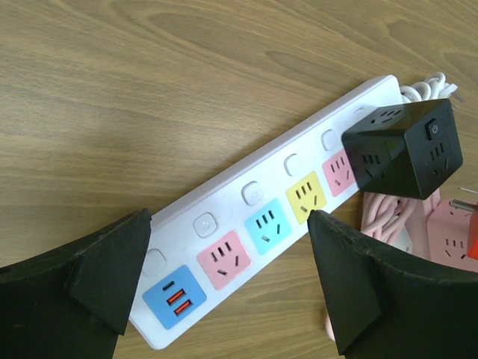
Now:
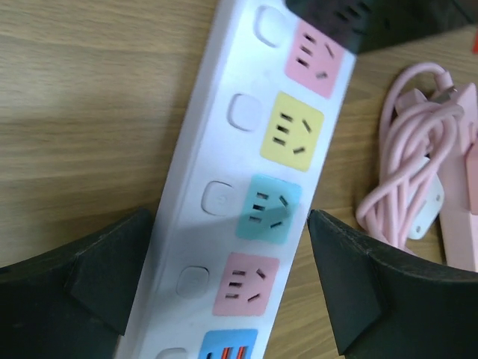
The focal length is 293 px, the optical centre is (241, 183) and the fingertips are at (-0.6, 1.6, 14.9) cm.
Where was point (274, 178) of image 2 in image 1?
[283, 210]
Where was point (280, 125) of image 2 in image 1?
[304, 187]
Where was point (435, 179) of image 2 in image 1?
[406, 232]
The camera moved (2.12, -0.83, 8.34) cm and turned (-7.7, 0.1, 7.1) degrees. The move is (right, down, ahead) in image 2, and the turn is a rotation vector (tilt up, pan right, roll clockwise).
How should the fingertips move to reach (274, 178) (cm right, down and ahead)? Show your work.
In image 1: (283, 210)
Lens distortion: too large to triangulate
Estimated depth ≈ 14.8 cm
Right of the camera = (x − centre x) × depth / focal length = (274 − 241) × 14.8 / 293 = 1.7 cm
Down from the camera = (y − centre y) × depth / focal length = (178 − 183) × 14.8 / 293 = -0.3 cm
From the fingertips = (right, down, depth) − fingertips = (1.7, -0.3, 14.8) − (-0.6, 1.6, 14.9) = (2.3, -1.9, -0.1) cm
Between the fingers? maybe
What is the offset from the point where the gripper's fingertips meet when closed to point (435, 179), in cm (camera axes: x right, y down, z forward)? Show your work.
In image 1: (406, 232)
Lens distortion: small
Corrected for the turn = (406, 232) rotated by (7.7, -0.1, -7.1) degrees = (406, 172)
Shift in x = 406 − 435 = -29 px
Pixels from centre = 406 − 241 = 165 px
Depth = (focal length × move right − pixels from centre × move ahead) / shift = (293 × 2.12 − 165 × 8.34) / (-29) = (621.16 − 1376.1) / (-29) = -754.94 / (-29) = 26.0 cm
Right of the camera ≈ 17.5 cm
Down from the camera ≈ -0.4 cm
From the fingertips = (right, down, depth) − fingertips = (17.5, -0.4, 26.0) − (-0.6, 1.6, 14.9) = (18.1, -2.0, 11.1) cm
Between the fingers? no
